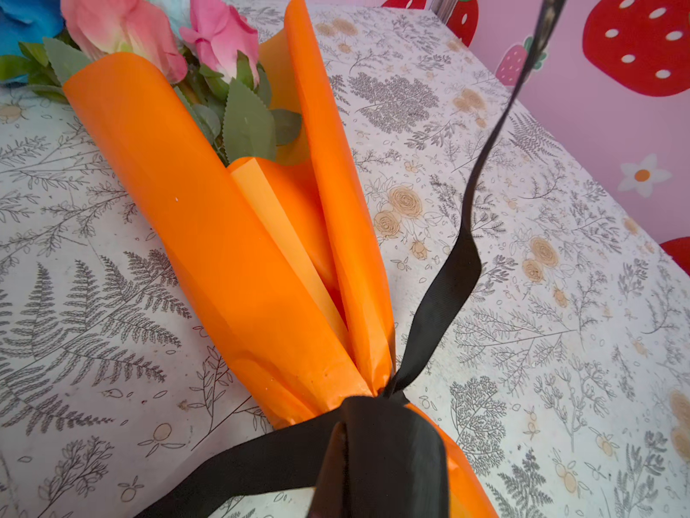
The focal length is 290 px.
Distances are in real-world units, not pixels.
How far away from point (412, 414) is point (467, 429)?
6.69 inches

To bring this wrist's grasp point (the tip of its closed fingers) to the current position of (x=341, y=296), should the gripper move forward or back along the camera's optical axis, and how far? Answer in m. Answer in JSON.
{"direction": "forward", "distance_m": 0.099}

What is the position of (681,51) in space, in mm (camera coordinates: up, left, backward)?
(267, -463, -401)

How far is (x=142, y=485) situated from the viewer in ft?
0.483

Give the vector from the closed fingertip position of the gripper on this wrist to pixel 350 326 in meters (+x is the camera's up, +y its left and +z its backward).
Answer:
(0.017, -0.002, -0.078)

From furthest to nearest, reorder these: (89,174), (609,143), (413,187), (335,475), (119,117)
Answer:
(609,143), (413,187), (89,174), (119,117), (335,475)

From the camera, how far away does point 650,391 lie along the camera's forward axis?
287mm

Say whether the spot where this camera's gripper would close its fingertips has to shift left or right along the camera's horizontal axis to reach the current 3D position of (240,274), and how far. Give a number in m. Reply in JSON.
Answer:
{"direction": "left", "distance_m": 0.061}

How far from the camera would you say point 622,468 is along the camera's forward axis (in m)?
0.235

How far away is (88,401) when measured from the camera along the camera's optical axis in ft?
0.516

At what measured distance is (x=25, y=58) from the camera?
0.211 m

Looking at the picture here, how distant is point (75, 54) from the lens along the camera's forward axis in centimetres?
20.4

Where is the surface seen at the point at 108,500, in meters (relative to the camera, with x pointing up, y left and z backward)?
(-0.112, 0.117, -0.141)

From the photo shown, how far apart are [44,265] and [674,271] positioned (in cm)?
70.9

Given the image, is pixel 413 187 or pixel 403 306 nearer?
pixel 403 306

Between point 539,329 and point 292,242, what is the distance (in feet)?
0.842

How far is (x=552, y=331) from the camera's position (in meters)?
0.284

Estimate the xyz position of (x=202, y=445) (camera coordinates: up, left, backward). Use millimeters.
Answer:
(-99, 80, -162)

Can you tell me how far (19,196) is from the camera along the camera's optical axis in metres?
0.198

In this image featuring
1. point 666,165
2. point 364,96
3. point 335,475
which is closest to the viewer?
point 335,475

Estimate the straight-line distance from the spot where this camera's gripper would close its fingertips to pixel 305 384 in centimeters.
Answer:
7.0

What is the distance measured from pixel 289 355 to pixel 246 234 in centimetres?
7.0

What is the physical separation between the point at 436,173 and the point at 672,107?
0.394 metres

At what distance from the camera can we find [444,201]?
0.327 metres

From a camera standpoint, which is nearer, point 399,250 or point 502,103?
point 399,250

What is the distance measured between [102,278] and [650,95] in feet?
2.314

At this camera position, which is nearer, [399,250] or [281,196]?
[281,196]
